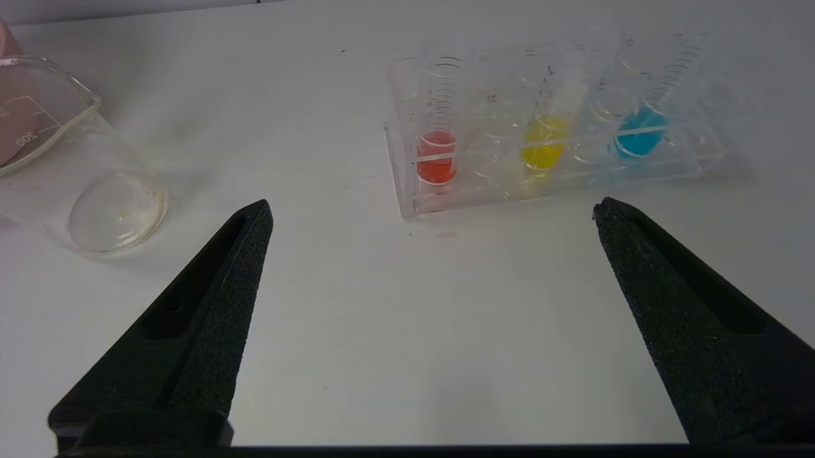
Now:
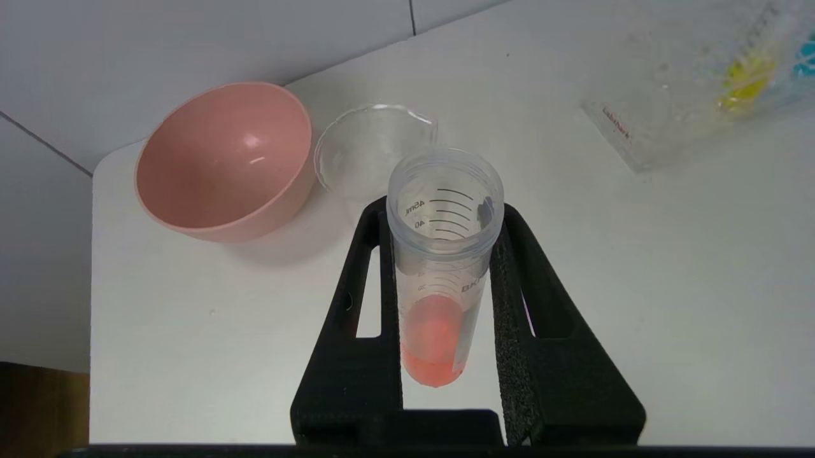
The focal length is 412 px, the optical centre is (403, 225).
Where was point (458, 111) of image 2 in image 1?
[257, 101]
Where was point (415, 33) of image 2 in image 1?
[259, 2]
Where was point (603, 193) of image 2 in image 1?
[362, 237]
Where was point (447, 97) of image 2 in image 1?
[253, 82]
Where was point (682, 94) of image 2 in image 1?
[500, 146]
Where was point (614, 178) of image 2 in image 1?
[383, 222]
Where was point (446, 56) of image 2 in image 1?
[277, 35]
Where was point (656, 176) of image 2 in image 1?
[430, 232]
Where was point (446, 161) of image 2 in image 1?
moved
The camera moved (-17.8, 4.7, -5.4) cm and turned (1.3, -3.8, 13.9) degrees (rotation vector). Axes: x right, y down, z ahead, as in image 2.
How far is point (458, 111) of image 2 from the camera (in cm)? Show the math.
Same point in image 1: (257, 101)
Lens distortion: small
With the camera's turn undone = (257, 101) rotated by (-1.3, 3.8, -13.9) degrees = (264, 148)
Disparity in x = 264 − 458 = -194 px
Pixels from centre = 264 − 403 = -139 px
Depth = (focal length × move right − pixels from centre × move ahead) / disparity = (412 × (-17.8) − (-139) × (-5.4)) / (-194) = (-7333.6 − 750.6) / (-194) = -8084.2 / (-194) = 41.7 cm
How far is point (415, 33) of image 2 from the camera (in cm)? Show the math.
Same point in image 1: (259, 2)
Lens distortion: small
With the camera's turn undone = (259, 2) rotated by (-1.3, 3.8, -13.9) degrees = (244, 55)
Disparity in x = 244 − 415 = -171 px
Pixels from centre = 244 − 403 = -159 px
Depth = (focal length × move right − pixels from centre × move ahead) / disparity = (412 × (-17.8) − (-159) × (-5.4)) / (-171) = (-7333.6 − 858.6) / (-171) = -8192.2 / (-171) = 47.9 cm
